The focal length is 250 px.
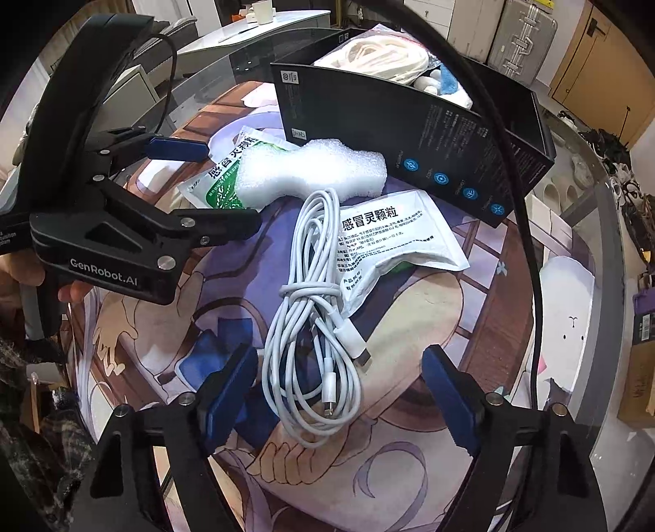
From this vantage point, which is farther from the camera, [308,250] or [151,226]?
[308,250]

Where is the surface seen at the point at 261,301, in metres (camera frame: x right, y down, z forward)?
(-0.045, 0.010, 0.138)

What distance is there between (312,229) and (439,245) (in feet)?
0.230

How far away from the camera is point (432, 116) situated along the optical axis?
0.343ft

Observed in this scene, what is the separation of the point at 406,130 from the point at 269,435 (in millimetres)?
187

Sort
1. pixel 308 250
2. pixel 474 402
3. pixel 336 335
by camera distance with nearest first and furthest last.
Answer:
1. pixel 474 402
2. pixel 336 335
3. pixel 308 250

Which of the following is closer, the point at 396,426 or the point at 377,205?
the point at 396,426

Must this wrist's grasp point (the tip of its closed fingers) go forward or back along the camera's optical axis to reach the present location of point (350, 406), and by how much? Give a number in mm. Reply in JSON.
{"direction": "back", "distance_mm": 25}

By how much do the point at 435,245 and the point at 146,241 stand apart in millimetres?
140

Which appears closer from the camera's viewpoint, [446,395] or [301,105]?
[446,395]

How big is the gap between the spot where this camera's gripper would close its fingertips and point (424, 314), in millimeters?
51

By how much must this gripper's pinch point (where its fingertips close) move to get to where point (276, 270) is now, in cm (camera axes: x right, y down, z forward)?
(-3.8, -4.4, 1.5)

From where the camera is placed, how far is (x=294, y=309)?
11.1 centimetres

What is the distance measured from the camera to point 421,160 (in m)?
0.137

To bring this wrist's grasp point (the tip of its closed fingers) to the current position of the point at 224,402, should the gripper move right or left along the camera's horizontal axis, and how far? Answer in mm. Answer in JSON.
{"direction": "left", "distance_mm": 41}

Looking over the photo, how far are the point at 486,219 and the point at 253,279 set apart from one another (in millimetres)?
159

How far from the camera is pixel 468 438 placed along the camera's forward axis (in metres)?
0.061

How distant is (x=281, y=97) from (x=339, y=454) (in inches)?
8.76

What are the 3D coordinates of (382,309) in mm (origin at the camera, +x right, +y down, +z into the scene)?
(24, 14, 136)

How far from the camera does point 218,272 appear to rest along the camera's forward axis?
0.473 feet

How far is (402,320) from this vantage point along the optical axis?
13.4 cm

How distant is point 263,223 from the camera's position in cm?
15.4

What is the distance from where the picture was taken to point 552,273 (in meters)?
0.141

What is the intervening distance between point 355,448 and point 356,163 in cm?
16.3

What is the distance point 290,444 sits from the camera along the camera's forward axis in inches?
4.49

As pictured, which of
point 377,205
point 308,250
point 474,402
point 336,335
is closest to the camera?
point 474,402

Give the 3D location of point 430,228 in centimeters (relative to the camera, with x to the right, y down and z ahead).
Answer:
(5.2, -3.2, 13.7)
